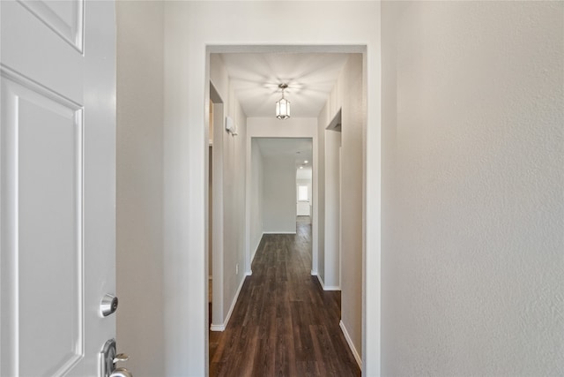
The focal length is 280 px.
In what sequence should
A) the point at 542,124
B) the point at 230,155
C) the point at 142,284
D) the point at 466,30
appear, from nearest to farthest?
the point at 542,124 < the point at 466,30 < the point at 142,284 < the point at 230,155

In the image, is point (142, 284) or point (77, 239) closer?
point (77, 239)

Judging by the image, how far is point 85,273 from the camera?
2.12 ft

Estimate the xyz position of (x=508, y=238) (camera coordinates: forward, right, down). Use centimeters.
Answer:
(72, 59, 13)

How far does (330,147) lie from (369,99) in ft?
7.67

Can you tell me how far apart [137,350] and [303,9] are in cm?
201

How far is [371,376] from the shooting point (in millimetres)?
1635

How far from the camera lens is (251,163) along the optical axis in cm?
540

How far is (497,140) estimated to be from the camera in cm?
75

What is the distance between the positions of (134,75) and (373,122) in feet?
4.22

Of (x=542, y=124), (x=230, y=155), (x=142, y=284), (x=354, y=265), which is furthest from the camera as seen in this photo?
(x=230, y=155)

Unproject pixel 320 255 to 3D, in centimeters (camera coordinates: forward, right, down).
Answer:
(445, 62, 108)

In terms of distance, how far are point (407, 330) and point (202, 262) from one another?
1149mm

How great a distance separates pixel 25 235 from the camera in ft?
1.61

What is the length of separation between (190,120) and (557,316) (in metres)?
1.70

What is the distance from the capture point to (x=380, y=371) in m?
1.63

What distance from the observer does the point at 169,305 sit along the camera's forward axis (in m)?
1.60

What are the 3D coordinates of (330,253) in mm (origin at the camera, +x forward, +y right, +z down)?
(3994, 693, 942)

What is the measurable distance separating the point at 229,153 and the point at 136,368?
7.50 feet

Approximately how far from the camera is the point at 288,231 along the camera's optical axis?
9398 mm

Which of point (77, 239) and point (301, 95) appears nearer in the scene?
point (77, 239)

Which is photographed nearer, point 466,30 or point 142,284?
point 466,30

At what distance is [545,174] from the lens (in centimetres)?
62
